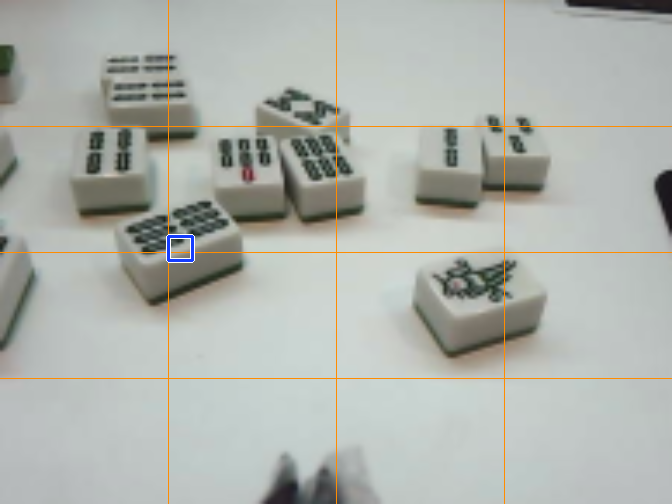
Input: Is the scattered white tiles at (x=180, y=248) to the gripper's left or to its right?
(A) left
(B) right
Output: (A) left
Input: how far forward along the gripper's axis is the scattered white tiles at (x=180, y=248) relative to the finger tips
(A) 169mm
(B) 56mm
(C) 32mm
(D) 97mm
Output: (A) 169mm
